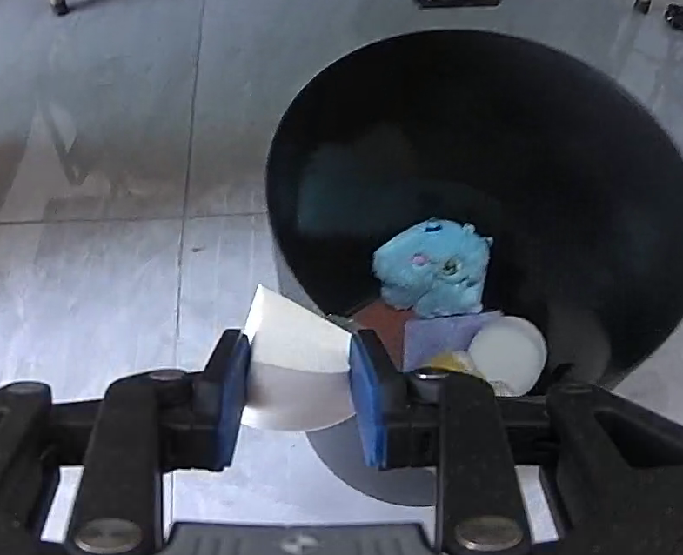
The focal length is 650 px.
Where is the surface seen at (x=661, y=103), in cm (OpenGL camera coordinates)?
(40.1, 20.2, -71.6)

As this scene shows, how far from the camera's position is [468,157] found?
44.2 centimetres

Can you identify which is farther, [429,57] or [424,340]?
[424,340]

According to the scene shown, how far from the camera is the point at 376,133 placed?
402 millimetres

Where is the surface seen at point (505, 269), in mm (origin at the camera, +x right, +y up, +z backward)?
(130, 5, -504)

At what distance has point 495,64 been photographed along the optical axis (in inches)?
14.27

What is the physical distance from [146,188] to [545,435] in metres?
0.590

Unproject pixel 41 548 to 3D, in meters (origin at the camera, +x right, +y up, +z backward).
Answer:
(-0.030, -0.029, -0.058)

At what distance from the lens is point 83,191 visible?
62.0 cm

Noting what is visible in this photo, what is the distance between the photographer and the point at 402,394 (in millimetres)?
105

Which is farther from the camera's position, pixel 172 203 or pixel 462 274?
pixel 172 203

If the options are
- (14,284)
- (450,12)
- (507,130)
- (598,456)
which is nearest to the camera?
(598,456)

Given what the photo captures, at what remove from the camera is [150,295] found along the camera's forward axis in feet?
1.858

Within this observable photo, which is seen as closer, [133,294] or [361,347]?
[361,347]

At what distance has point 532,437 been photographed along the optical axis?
9.3 cm

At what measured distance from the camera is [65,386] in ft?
1.696

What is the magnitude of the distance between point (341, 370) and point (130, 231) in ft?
1.670

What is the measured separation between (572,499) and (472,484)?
0.016 m

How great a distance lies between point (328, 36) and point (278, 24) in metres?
0.067

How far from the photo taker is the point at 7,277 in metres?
0.565

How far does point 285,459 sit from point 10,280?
1.017ft

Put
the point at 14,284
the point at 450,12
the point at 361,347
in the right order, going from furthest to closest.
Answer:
the point at 450,12 → the point at 14,284 → the point at 361,347

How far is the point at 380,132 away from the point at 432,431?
32.8 centimetres
